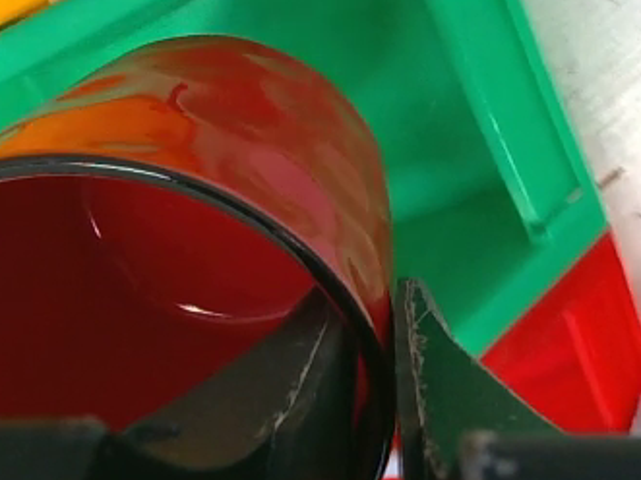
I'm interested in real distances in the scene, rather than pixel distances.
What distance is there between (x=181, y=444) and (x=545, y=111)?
0.159 meters

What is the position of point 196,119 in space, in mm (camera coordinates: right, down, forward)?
(-19, -19, 123)

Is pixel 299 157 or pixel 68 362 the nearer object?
pixel 299 157

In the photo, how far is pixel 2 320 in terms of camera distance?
0.154m

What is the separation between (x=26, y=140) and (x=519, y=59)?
129mm

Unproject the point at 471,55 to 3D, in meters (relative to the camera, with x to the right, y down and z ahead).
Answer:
(0.039, -0.047, 0.189)

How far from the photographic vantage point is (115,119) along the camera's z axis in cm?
11.8

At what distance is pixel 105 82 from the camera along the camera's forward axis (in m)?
0.137

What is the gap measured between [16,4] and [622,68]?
0.168 m

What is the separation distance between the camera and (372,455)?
0.402 feet

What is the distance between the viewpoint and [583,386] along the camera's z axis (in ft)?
0.775

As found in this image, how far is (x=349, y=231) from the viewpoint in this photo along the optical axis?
0.125 metres

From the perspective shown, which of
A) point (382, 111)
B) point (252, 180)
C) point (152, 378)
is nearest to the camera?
point (252, 180)

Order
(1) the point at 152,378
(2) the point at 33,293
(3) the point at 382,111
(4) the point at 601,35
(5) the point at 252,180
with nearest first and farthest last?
1. (5) the point at 252,180
2. (2) the point at 33,293
3. (1) the point at 152,378
4. (4) the point at 601,35
5. (3) the point at 382,111

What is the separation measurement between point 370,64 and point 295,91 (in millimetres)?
93

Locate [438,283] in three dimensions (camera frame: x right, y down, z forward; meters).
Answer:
(0.034, 0.012, 0.218)

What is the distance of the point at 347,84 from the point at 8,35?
4.00 inches

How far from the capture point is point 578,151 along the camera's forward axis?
20.8 cm

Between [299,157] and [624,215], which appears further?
[624,215]

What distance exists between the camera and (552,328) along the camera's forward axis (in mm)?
222

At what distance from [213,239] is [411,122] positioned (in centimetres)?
9.3

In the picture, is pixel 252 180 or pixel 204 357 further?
pixel 204 357

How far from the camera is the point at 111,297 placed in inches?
7.02
